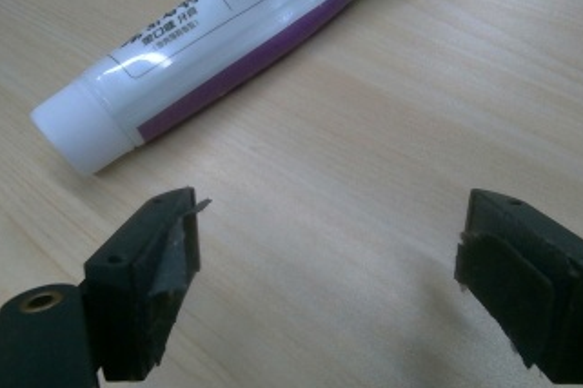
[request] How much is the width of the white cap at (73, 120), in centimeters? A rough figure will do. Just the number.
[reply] 2
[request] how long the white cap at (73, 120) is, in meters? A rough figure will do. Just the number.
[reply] 0.03
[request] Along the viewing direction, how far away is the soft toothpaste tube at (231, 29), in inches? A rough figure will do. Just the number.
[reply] 6
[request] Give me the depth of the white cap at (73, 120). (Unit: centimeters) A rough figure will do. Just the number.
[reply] 12
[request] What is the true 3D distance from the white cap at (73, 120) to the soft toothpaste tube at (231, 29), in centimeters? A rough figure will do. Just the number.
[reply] 6
